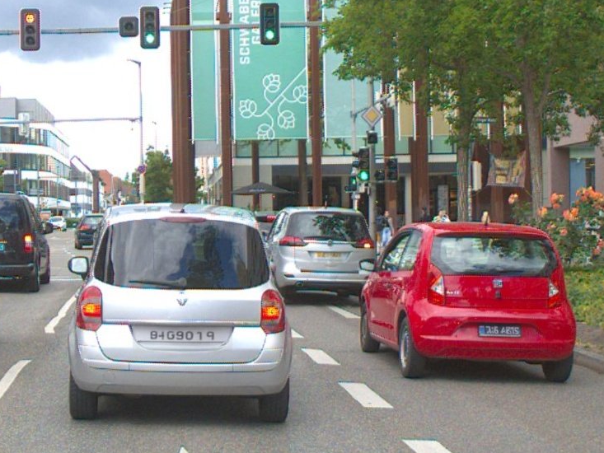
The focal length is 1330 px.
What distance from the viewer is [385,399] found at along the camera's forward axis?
11202 mm

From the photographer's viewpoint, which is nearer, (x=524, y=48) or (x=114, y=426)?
(x=114, y=426)

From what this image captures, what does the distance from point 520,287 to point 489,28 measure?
9.41 meters

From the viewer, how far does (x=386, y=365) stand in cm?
1392

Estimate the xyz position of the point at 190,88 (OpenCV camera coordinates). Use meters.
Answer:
(-5.35, -6.34, 63.88)

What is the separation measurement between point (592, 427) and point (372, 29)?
1584cm

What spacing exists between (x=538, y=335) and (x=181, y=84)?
2068 inches

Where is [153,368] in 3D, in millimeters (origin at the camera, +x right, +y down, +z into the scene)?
(-1024, 938, 9161)

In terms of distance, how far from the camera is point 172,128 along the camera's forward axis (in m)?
77.7

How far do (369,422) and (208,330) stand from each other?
4.72ft

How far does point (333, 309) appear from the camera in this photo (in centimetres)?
2205

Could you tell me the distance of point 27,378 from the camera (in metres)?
11.9

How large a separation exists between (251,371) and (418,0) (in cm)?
1463

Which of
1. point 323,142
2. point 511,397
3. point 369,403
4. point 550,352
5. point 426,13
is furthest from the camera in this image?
point 323,142

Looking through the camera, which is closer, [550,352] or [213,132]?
[550,352]

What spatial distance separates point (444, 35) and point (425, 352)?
11427 mm

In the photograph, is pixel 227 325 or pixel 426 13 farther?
pixel 426 13

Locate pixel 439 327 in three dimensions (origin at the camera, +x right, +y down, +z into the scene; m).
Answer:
(1.26, 0.89, 12.48)

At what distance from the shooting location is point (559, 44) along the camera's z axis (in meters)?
24.8

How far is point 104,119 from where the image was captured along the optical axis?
210ft

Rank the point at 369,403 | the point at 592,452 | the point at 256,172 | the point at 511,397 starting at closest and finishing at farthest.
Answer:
the point at 592,452 → the point at 369,403 → the point at 511,397 → the point at 256,172

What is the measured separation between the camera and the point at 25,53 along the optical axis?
3338cm

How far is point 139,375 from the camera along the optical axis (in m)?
9.22
